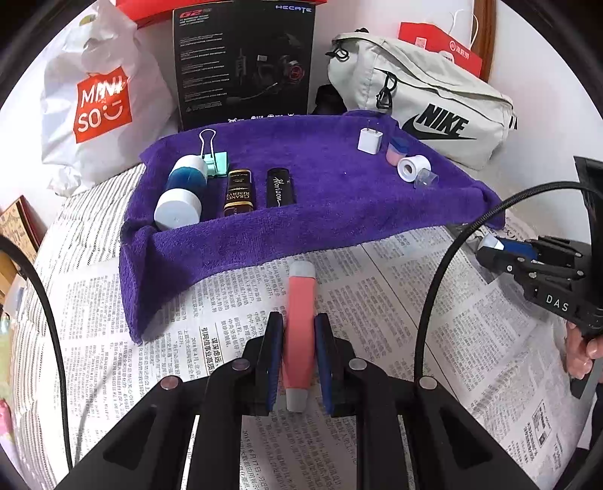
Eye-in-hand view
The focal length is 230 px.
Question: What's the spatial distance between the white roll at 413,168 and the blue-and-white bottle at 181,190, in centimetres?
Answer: 22.7

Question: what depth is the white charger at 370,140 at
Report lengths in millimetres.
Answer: 261

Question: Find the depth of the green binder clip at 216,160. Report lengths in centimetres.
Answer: 21.1

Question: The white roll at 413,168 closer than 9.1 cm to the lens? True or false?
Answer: false

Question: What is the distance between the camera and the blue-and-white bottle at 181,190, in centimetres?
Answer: 14.3

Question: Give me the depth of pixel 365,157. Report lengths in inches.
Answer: 10.4

